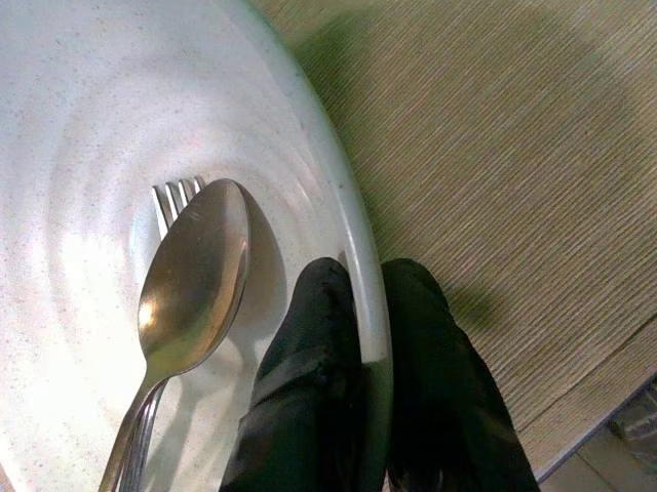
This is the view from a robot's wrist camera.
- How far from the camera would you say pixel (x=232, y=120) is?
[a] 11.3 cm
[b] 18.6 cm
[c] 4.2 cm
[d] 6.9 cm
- a
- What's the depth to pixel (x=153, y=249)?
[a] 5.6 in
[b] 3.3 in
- a
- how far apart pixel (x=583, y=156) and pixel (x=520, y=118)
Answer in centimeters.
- 2.1 cm
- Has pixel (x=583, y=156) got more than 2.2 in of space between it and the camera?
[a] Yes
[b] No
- a
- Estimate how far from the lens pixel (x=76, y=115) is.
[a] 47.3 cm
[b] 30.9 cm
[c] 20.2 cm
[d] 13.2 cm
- d
